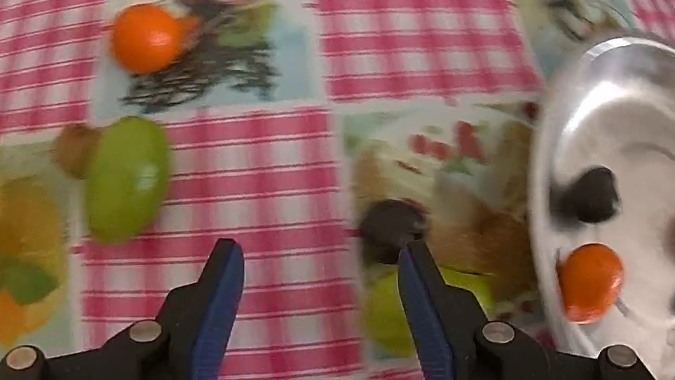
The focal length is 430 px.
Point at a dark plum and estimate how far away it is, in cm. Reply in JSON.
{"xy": [390, 225], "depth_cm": 16.7}
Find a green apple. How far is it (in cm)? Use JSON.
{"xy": [383, 316], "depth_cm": 14.7}
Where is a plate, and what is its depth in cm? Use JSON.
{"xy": [576, 90], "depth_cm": 19.6}
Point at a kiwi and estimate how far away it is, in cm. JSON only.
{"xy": [76, 148], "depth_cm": 17.0}
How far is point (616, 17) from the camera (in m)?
0.249
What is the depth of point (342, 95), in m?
0.210
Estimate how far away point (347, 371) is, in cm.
16.0
